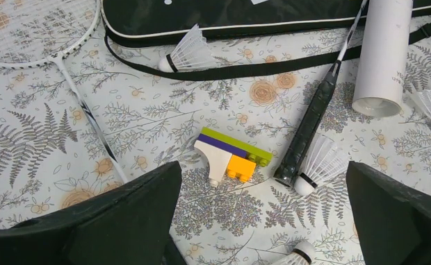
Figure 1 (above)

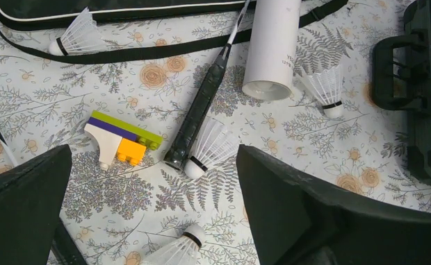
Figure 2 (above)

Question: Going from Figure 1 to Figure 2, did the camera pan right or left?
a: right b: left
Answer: a

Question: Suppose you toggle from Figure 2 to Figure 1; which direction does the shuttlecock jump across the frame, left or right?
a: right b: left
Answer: a

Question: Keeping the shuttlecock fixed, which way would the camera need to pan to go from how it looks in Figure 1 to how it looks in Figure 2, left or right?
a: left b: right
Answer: b

